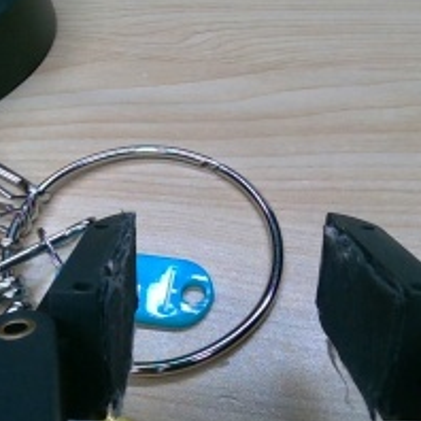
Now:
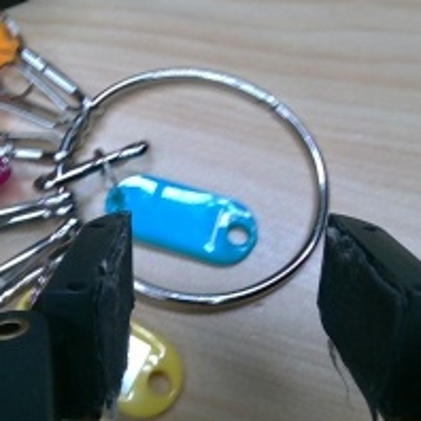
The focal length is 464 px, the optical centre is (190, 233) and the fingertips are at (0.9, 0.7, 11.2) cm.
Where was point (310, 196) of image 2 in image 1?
[264, 245]
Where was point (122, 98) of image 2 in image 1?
[68, 183]
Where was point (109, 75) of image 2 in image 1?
[55, 164]
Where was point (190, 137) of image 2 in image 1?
[137, 208]
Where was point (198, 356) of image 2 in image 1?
out of view
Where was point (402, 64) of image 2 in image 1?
[337, 113]
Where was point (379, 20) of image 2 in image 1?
[308, 79]
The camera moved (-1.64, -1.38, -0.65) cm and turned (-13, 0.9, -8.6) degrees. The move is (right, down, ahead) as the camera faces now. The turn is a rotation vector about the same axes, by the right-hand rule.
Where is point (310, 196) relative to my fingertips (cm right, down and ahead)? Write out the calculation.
In image 1: (264, 245)
Lens distortion: small
Corrected for the turn = (264, 245) rotated by (13, -0.9, 8.6) degrees = (263, 150)
Disparity in x = 263 - 310 = -47 px
Pixels from centre = 263 - 190 = 73 px
Depth = (focal length · move right - pixels from centre · move ahead) / disparity = (464 · (-1.64) - 73 · (-0.65)) / (-47) = (-760.96 - (-47.45)) / (-47) = -713.51 / (-47) = 15.2 cm
Right of the camera = (x - centre x) · depth / focal length = (310 - 190) · 15.2 / 464 = 3.9 cm
Down from the camera = (y - centre y) · depth / focal length = (196 - 233) · 15.2 / 464 = -1.2 cm
Offset = (right, down, depth) - fingertips = (3.9, -1.2, 15.2) - (0.9, 0.7, 11.2) = (3.0, -1.9, 4.0) cm
Is that point where the fingertips would close? no
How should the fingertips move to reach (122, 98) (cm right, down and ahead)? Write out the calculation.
In image 1: (68, 183)
Lens distortion: small
Corrected for the turn = (68, 183) rotated by (13, -0.9, 8.6) degrees = (71, 52)
Disparity in x = 71 - 122 = -51 px
Pixels from centre = 71 - 190 = -119 px
Depth = (focal length · move right - pixels from centre · move ahead) / disparity = (464 · (-1.64) - (-119) · (-0.65)) / (-51) = (-760.96 - 77.35) / (-51) = -838.31 / (-51) = 16.4 cm
Right of the camera = (x - centre x) · depth / focal length = (122 - 190) · 16.4 / 464 = -2.4 cm
Down from the camera = (y - centre y) · depth / focal length = (98 - 233) · 16.4 / 464 = -4.8 cm
Offset = (right, down, depth) - fingertips = (-2.4, -4.8, 16.4) - (0.9, 0.7, 11.2) = (-3.3, -5.5, 5.2) cm
Is that point where the fingertips would close? no
